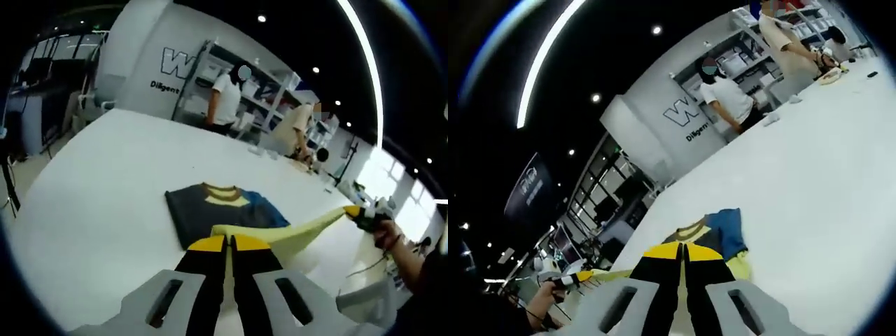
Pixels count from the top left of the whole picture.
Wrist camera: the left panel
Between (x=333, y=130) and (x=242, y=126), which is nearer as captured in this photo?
(x=242, y=126)

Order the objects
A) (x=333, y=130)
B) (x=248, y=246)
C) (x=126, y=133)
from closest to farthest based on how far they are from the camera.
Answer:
(x=248, y=246) < (x=126, y=133) < (x=333, y=130)

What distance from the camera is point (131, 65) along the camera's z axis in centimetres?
142.2

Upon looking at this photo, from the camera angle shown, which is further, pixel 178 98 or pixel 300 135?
pixel 178 98

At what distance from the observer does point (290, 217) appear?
0.478m

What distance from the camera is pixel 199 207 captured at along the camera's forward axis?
337 millimetres

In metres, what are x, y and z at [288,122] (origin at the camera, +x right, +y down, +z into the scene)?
(0.717, -0.525, 1.583)

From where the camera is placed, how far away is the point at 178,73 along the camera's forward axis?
6.760 ft

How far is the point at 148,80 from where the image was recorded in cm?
187.6

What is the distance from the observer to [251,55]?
7.677 ft

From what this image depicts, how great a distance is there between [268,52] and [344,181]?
3393mm

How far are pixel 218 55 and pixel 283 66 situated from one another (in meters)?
1.744

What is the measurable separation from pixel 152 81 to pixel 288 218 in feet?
8.533

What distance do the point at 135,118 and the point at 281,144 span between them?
1.450 meters

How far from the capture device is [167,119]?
239.7cm

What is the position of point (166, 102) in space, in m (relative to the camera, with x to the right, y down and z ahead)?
(-1.055, -1.123, 2.238)

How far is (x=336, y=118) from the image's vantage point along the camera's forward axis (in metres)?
3.923

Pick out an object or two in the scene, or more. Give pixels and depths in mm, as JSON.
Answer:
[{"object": "white table", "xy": [105, 182], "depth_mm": 258}, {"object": "garment", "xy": [221, 210], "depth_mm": 363}]
